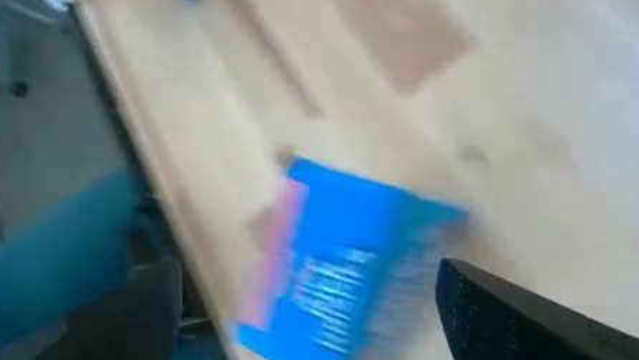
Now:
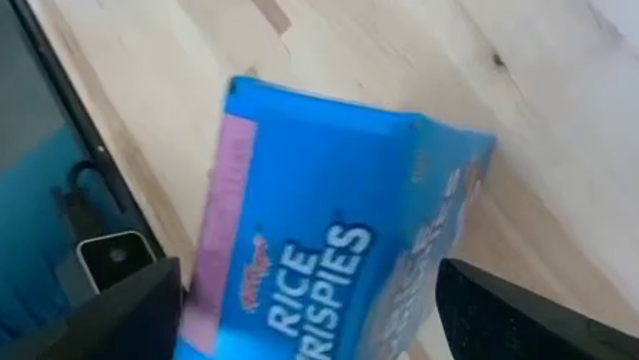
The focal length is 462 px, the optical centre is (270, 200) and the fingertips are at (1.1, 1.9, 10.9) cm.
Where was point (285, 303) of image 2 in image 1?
[321, 297]
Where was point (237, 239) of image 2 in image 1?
[289, 255]
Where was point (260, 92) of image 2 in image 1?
[312, 168]
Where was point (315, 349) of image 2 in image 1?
[338, 327]
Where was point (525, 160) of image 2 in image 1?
[491, 228]
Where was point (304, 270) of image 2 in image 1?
[332, 275]
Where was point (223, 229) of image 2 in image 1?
[281, 248]
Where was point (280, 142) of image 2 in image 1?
[323, 198]
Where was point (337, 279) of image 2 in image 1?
[355, 282]
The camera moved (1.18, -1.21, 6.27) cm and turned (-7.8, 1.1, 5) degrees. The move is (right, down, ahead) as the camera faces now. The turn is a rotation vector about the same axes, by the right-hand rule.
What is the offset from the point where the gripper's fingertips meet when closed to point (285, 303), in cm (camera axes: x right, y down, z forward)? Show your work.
In image 1: (321, 297)
Lens distortion: small
Without the rotation = (321, 297) rotated by (7.8, -1.1, -5) degrees = (317, 228)
Shift in y = 228 - 303 = -75 px
Pixels from centre = 228 - 200 = 28 px
Depth = (focal length * move down - pixels from centre * move ahead) / shift = (462 * (-1.21) - 28 * 6.27) / (-75) = (-559.02 - 175.56) / (-75) = -734.58 / (-75) = 9.8 cm
Right of the camera = (x - centre x) * depth / focal length = (285 - 270) * 9.8 / 462 = 0.3 cm
Down from the camera = (y - centre y) * depth / focal length = (303 - 200) * 9.8 / 462 = 2.2 cm
Offset = (right, down, depth) - fingertips = (0.3, 2.2, 9.8) - (1.1, 1.9, 10.9) = (-0.8, 0.3, -1.1) cm
Between the fingers? yes
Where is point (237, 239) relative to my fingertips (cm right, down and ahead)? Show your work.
In image 1: (289, 255)
Lens distortion: small
Without the rotation = (289, 255) rotated by (7.8, -1.1, -5) degrees = (282, 190)
Shift in y = 190 - 239 = -49 px
Pixels from centre = 190 - 200 = -10 px
Depth = (focal length * move down - pixels from centre * move ahead) / shift = (462 * (-1.21) - (-10) * 6.27) / (-49) = (-559.02 - (-62.7)) / (-49) = -496.32 / (-49) = 10.1 cm
Right of the camera = (x - centre x) * depth / focal length = (237 - 270) * 10.1 / 462 = -0.7 cm
Down from the camera = (y - centre y) * depth / focal length = (239 - 200) * 10.1 / 462 = 0.9 cm
Offset = (right, down, depth) - fingertips = (-0.7, 0.9, 10.1) - (1.1, 1.9, 10.9) = (-1.8, -1.0, -0.8) cm
Between the fingers? maybe
